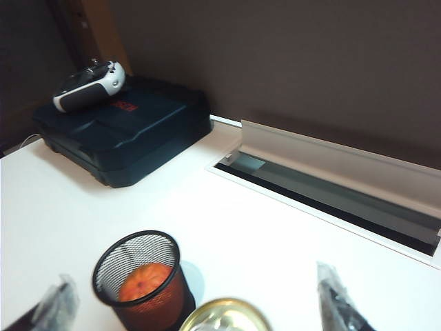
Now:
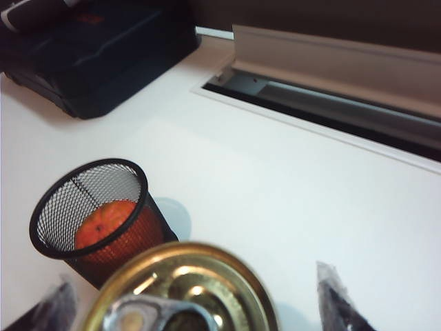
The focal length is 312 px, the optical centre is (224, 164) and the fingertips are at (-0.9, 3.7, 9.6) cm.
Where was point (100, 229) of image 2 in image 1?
[140, 286]
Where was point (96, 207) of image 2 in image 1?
[134, 266]
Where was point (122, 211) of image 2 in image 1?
[157, 272]
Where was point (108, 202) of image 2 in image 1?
[145, 263]
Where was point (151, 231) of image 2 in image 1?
[177, 289]
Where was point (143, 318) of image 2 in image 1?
out of view
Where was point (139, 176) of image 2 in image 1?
[172, 246]
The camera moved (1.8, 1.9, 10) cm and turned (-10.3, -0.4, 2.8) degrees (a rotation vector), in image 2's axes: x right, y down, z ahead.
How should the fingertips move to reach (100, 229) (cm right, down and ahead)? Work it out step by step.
Match in image 1: (140, 286)
Lens distortion: small
Without the rotation = (140, 286) rotated by (10.3, 0.4, -2.8) degrees = (151, 228)
Disparity in x = 151 - 100 = 51 px
Pixels from centre = 151 - 224 = -73 px
Depth = (focal length * move right - pixels from centre * move ahead) / disparity = (312 * 1.8 - (-73) * 10) / 51 = (561.6 - (-730)) / 51 = 1291.6 / 51 = 25.3 cm
Right of the camera = (x - centre x) * depth / focal length = (100 - 224) * 25.3 / 312 = -10.1 cm
Down from the camera = (y - centre y) * depth / focal length = (229 - 164) * 25.3 / 312 = 5.3 cm
From the fingertips = (right, down, depth) - fingertips = (-10.1, 5.3, 25.3) - (-0.9, 3.7, 9.6) = (-9.2, 1.6, 15.7) cm
Between the fingers? no
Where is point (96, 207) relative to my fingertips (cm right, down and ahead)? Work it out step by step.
Match in image 1: (134, 266)
Lens distortion: small
Without the rotation = (134, 266) rotated by (10.3, 0.4, -2.8) degrees = (144, 211)
Disparity in x = 144 - 96 = 48 px
Pixels from centre = 144 - 224 = -80 px
Depth = (focal length * move right - pixels from centre * move ahead) / disparity = (312 * 1.8 - (-80) * 10) / 48 = (561.6 - (-800)) / 48 = 1361.6 / 48 = 28.4 cm
Right of the camera = (x - centre x) * depth / focal length = (96 - 224) * 28.4 / 312 = -11.7 cm
Down from the camera = (y - centre y) * depth / focal length = (207 - 164) * 28.4 / 312 = 3.9 cm
From the fingertips = (right, down, depth) - fingertips = (-11.7, 3.9, 28.4) - (-0.9, 3.7, 9.6) = (-10.8, 0.2, 18.8) cm
Between the fingers? no
